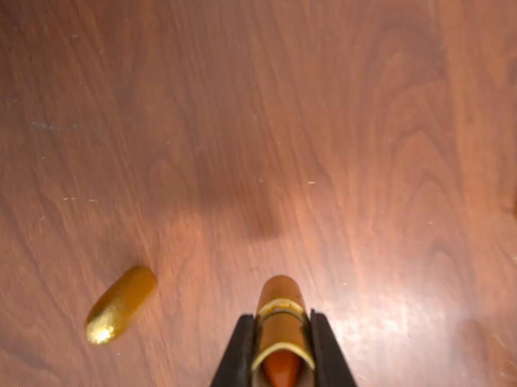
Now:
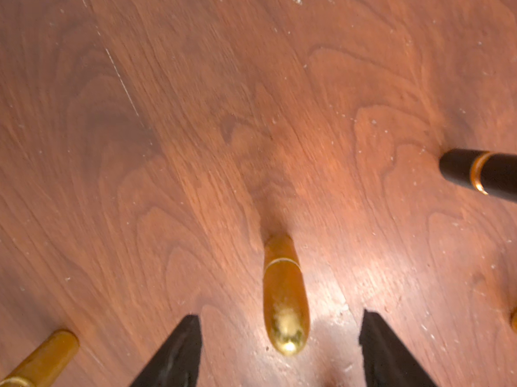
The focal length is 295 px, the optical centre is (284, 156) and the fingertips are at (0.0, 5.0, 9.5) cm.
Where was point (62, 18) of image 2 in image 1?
out of view
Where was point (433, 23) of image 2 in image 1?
out of view
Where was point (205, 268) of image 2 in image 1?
[451, 211]
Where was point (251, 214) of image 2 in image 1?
[512, 166]
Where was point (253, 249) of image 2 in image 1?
[504, 204]
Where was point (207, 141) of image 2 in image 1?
[492, 78]
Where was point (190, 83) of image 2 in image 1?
[493, 15]
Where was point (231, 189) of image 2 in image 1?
[501, 134]
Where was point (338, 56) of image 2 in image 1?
out of view
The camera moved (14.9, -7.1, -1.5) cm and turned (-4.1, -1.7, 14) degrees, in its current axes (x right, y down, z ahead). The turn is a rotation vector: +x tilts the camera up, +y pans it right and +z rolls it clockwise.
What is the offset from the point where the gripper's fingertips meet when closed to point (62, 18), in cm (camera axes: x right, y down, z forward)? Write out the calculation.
Match in image 1: out of view, so can't triangulate
Depth ~ 15.9 cm
Right of the camera ~ -12.0 cm
Down from the camera ~ -7.0 cm
Offset = (right, down, depth) - fingertips = (-12.0, -7.0, 15.9) - (0.0, 5.0, 9.5) = (-12.0, -12.0, 6.4) cm
Between the fingers? no
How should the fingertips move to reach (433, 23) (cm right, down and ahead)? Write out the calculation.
Match in image 1: out of view, so can't triangulate
Depth ~ 16.8 cm
Right of the camera ~ 8.5 cm
Down from the camera ~ -7.2 cm
Offset = (right, down, depth) - fingertips = (8.5, -7.2, 16.8) - (0.0, 5.0, 9.5) = (8.5, -12.2, 7.3) cm
Between the fingers? no
